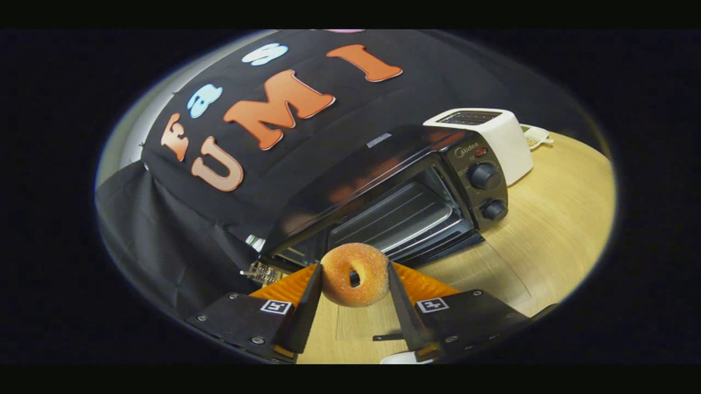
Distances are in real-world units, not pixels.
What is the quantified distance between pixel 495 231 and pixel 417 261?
0.137 meters

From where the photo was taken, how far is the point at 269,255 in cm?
24.8

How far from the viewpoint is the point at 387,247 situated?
251 mm

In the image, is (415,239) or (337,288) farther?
(415,239)

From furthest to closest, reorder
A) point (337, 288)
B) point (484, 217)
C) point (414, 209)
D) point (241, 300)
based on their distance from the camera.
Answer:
point (414, 209) > point (484, 217) > point (337, 288) > point (241, 300)

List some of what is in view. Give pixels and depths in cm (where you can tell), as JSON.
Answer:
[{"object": "wire rack", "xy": [397, 219]}, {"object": "black toaster oven", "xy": [378, 163]}, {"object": "white pop-up toaster", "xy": [495, 137], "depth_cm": 19.0}, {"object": "sugared ring donut", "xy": [355, 284]}, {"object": "wooden table", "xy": [547, 246]}, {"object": "door", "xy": [438, 247], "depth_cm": 23.4}]

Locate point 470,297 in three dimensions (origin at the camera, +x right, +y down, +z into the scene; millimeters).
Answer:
(59, 55, 65)

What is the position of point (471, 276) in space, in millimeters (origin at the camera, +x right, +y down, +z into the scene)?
(158, 113, 186)

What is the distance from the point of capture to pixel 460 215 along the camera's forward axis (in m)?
0.200

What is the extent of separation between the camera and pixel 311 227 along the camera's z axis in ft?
0.657

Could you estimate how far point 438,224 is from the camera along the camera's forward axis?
0.222 meters

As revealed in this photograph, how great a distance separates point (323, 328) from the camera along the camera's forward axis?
267mm

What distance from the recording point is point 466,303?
0.061 m

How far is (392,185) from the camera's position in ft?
0.533

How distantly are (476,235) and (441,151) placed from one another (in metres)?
0.165

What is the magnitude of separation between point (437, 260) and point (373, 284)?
0.175 metres

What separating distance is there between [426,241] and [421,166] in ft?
0.445

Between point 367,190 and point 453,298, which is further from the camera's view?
point 367,190
